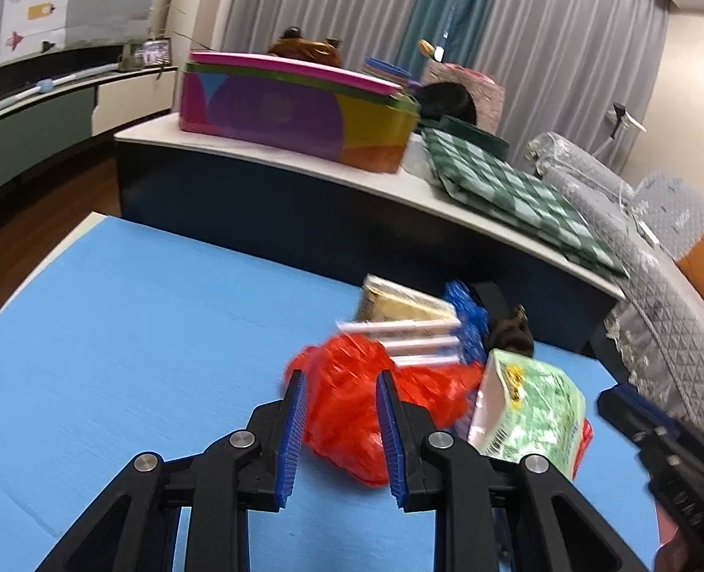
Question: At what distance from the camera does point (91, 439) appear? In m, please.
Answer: Estimated at 0.129 meters.

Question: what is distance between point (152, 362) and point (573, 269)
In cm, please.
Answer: Just about 37.1 centimeters.

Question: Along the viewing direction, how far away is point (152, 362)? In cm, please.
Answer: Its depth is about 18.6 centimeters.

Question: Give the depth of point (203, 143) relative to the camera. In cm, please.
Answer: That's 25.2 centimeters.

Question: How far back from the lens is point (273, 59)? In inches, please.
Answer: Around 8.7 inches.

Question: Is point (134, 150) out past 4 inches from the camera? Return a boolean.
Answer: true

